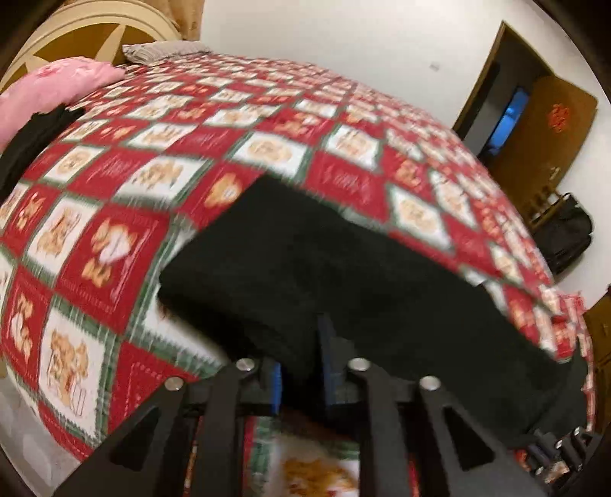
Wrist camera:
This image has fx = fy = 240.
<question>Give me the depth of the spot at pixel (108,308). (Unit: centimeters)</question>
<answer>The camera is 11 cm from the spot at pixel (108,308).</answer>
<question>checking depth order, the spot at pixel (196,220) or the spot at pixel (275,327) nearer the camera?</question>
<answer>The spot at pixel (275,327) is nearer the lens.</answer>
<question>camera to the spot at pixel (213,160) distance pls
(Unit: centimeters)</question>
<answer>22 cm.</answer>
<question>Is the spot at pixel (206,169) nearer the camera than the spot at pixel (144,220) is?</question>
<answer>No</answer>
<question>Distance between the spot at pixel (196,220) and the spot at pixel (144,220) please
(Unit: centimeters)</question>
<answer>5 cm</answer>
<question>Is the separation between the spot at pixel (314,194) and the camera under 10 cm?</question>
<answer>No</answer>
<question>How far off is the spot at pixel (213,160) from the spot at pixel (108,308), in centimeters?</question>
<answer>About 18 cm, straight-line.</answer>
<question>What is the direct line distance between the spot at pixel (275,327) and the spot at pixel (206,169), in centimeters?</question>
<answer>Straight line: 18 cm.</answer>
